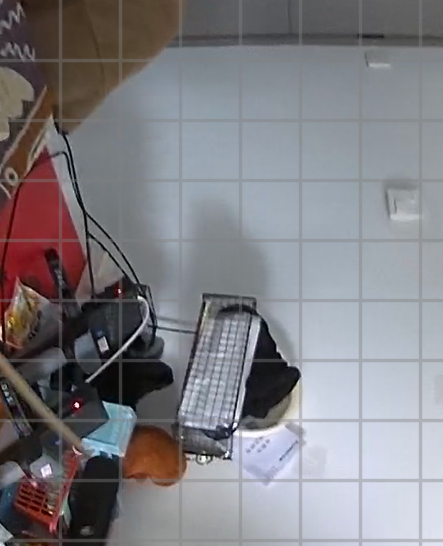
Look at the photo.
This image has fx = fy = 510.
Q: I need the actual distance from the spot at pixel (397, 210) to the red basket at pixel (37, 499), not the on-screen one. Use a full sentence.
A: Going straight from the spot at pixel (397, 210) to the red basket at pixel (37, 499) covers 0.97 metres.
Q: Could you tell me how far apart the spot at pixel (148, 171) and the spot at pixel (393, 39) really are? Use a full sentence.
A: The spot at pixel (148, 171) and the spot at pixel (393, 39) sit about 1.08 metres from each other.
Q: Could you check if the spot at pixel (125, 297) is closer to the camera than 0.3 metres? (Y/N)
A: N
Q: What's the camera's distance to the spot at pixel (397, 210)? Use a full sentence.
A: The photo places the spot at pixel (397, 210) at a depth of 1.18 metres.
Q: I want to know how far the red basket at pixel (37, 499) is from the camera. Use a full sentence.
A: Seen from the camera, the red basket at pixel (37, 499) lies at a depth of 0.69 metres.
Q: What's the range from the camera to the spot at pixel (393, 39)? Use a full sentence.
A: Relative to the camera, the spot at pixel (393, 39) sits at a depth of 1.68 metres.
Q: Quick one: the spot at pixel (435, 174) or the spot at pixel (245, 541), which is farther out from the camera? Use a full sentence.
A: Between the spot at pixel (245, 541) and the spot at pixel (435, 174), the more distant from the lens is the spot at pixel (435, 174).
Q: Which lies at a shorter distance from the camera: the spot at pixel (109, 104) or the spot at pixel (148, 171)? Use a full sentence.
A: Of the spot at pixel (109, 104) and the spot at pixel (148, 171), the lower depth value goes to the spot at pixel (148, 171).
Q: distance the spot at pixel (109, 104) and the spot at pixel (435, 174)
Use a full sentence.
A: As the crow flies, the spot at pixel (109, 104) to the spot at pixel (435, 174) is 1.05 metres.
